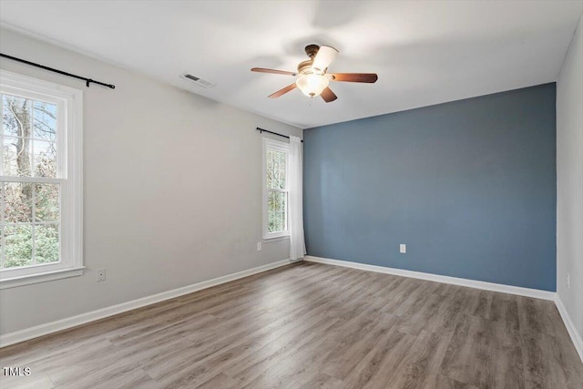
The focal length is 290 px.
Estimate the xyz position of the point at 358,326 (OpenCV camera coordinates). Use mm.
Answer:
(636, 1255, 2766)

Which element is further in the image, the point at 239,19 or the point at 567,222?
the point at 567,222

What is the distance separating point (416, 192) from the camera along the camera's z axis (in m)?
4.51

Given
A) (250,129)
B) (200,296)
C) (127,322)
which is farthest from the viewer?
(250,129)

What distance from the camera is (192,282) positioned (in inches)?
149

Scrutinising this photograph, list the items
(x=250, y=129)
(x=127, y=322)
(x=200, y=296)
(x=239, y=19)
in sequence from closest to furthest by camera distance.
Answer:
(x=239, y=19) < (x=127, y=322) < (x=200, y=296) < (x=250, y=129)

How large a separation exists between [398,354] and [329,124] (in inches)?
160

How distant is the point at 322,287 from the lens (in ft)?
13.1

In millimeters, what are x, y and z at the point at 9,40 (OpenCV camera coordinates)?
(-2355, -1286, 2432)

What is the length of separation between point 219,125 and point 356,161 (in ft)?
7.92

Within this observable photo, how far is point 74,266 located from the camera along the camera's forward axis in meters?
2.75

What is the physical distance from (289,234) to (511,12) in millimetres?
4185

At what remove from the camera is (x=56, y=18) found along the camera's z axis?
230 cm

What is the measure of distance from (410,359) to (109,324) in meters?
2.69

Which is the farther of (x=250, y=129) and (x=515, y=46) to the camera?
(x=250, y=129)

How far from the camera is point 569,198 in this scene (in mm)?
2766

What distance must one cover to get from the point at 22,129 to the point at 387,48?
3373 mm

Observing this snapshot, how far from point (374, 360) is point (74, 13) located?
3.50 meters

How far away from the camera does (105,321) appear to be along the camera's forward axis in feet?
9.34

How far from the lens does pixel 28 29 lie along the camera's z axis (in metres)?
2.44

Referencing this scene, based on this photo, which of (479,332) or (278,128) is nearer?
(479,332)

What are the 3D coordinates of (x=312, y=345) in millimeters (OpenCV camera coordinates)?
(177, 1248, 2402)

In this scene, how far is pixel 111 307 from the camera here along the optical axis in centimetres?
299
